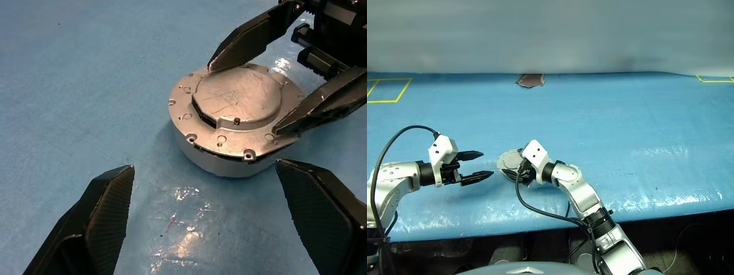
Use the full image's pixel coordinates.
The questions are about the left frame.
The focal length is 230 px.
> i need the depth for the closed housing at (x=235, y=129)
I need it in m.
From where the picture was taken, the closed housing at (x=235, y=129) is about 0.138 m away.
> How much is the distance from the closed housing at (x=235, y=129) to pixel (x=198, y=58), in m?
The distance from the closed housing at (x=235, y=129) to pixel (x=198, y=58) is 0.134 m.
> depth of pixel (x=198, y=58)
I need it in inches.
In camera coordinates, pixel (x=198, y=58) has a depth of 9.5 in.
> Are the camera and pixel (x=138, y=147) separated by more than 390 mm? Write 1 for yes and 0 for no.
0
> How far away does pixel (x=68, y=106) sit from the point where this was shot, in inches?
Pixel (x=68, y=106) appears at a camera distance of 7.8 in.
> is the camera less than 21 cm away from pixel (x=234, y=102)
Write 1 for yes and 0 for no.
1
